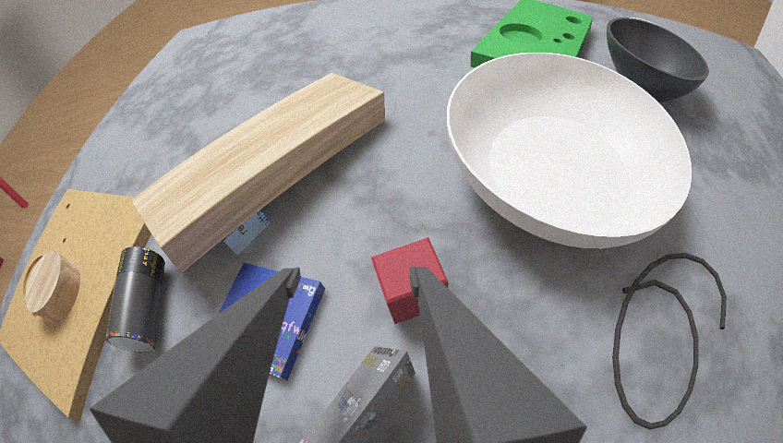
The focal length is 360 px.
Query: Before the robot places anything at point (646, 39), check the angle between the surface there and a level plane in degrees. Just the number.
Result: 66
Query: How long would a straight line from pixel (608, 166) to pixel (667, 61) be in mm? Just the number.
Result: 178
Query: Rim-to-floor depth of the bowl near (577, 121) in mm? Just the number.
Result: 39
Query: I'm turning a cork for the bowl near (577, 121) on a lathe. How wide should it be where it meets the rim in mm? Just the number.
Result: 152
